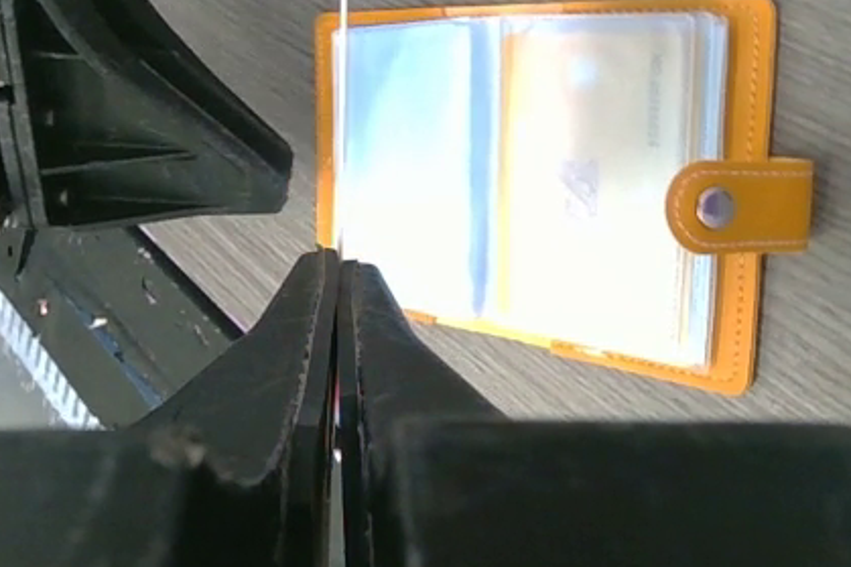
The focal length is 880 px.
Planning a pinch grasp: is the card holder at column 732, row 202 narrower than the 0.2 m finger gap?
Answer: Yes
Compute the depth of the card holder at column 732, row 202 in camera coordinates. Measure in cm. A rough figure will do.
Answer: It's 20 cm away.
